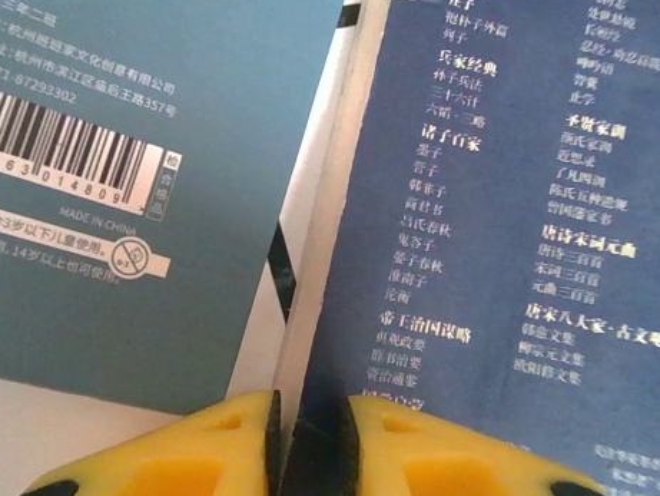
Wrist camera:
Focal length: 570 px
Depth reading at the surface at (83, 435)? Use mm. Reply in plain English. I'd estimate 87 mm.
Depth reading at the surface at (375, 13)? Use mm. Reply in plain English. I'd estimate 96 mm.
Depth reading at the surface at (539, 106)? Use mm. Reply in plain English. I'd estimate 104 mm.
